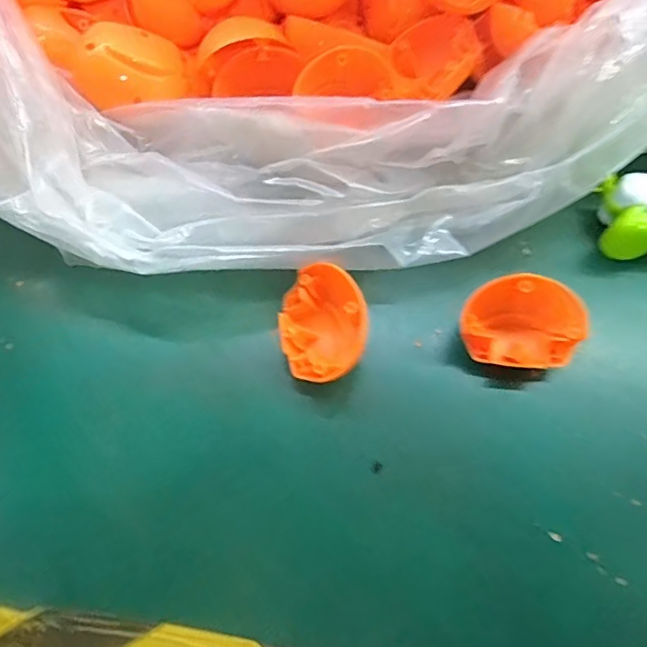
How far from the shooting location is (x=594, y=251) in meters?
0.451

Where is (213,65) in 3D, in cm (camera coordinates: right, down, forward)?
(-9.4, -22.0, 44.0)

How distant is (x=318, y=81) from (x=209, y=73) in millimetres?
99

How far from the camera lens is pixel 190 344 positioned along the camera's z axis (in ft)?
1.393

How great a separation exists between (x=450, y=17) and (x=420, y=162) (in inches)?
5.71

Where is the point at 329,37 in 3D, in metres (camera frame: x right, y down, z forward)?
(0.005, -0.236, 0.425)

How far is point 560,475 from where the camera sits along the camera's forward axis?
38.2cm

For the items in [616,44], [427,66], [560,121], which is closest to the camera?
[616,44]

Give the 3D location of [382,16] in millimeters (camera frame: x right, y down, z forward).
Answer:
(54, -285, 477)

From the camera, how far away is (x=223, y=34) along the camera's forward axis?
436 millimetres

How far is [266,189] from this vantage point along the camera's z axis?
389 mm

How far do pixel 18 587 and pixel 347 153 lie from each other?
0.379 meters

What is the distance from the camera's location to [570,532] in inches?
14.22

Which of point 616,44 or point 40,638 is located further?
point 616,44

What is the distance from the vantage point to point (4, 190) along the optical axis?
38.4cm

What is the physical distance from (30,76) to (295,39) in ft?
0.686

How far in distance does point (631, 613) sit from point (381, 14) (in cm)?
51.9

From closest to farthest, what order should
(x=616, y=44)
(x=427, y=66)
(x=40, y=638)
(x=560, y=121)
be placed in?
(x=40, y=638) < (x=616, y=44) < (x=560, y=121) < (x=427, y=66)

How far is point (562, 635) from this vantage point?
13.23 inches

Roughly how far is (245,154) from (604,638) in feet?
1.394

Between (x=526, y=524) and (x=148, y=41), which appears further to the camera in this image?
(x=148, y=41)

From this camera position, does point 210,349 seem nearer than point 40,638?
No

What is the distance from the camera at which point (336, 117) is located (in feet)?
1.298
